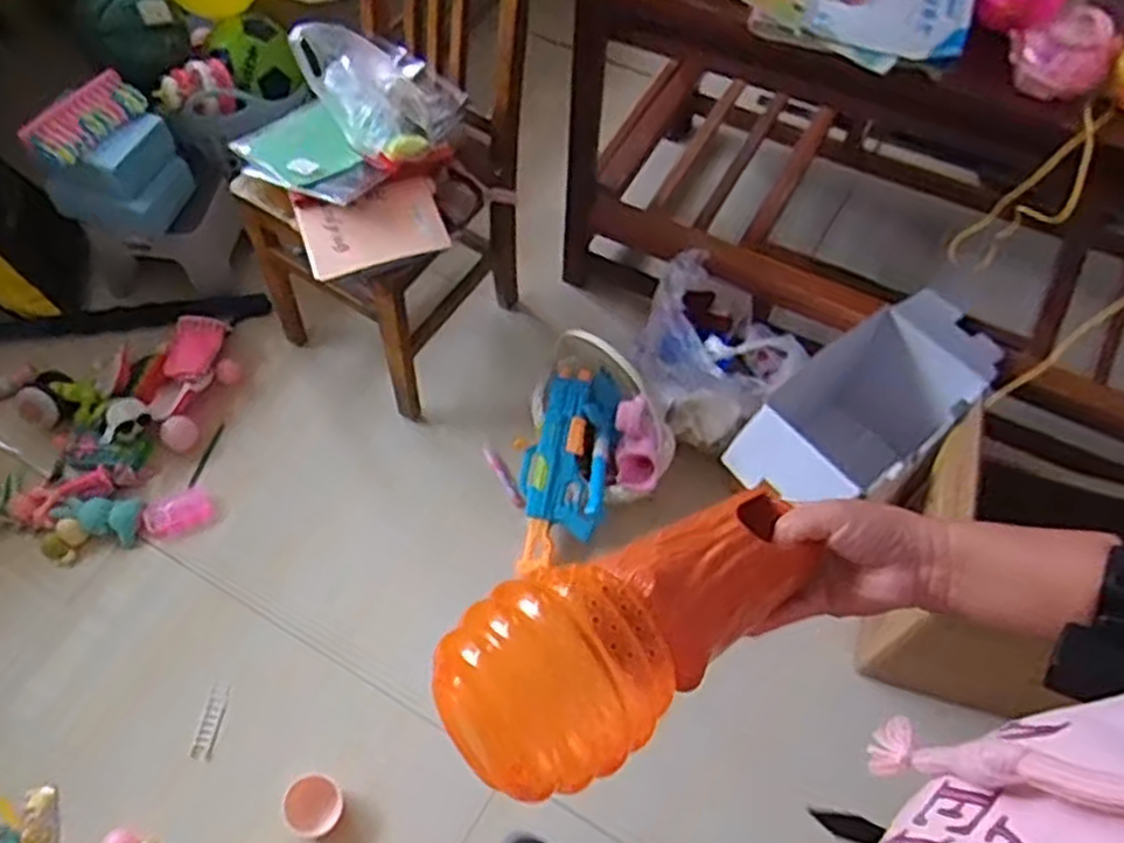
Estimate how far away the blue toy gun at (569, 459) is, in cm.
142.2
